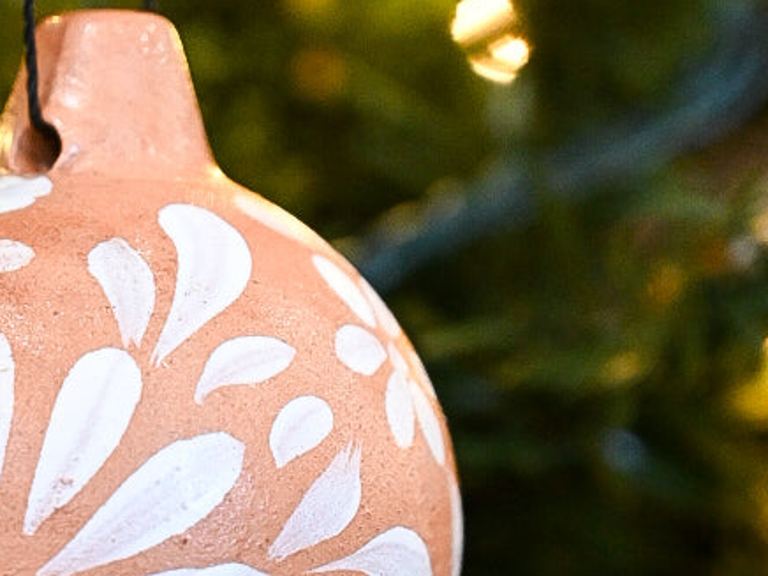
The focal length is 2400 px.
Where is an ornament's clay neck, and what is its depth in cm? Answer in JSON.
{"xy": [110, 101], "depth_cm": 19.9}
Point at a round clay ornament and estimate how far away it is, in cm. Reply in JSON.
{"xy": [92, 501], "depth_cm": 17.9}
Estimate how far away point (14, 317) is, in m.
0.18
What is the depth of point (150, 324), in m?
0.18
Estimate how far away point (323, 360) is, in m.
0.19
